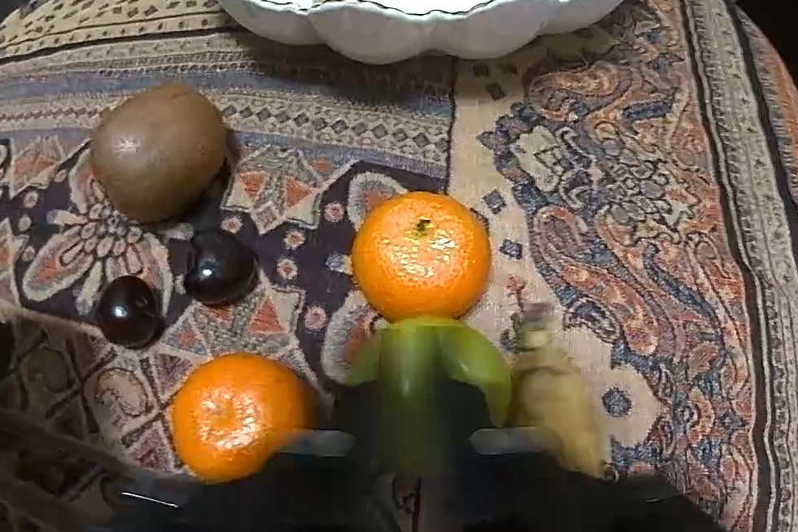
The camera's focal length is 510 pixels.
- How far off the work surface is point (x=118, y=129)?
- 4.3 cm
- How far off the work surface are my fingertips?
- 4.6 cm
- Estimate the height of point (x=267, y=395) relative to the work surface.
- 3.1 cm
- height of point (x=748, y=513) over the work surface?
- 0.0 cm
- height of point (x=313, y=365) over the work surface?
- 0.0 cm
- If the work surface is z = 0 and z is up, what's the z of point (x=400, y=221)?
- 3.2 cm
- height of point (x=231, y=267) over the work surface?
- 1.5 cm
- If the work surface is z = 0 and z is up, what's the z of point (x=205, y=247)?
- 1.9 cm
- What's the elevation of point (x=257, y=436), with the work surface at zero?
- 3.1 cm
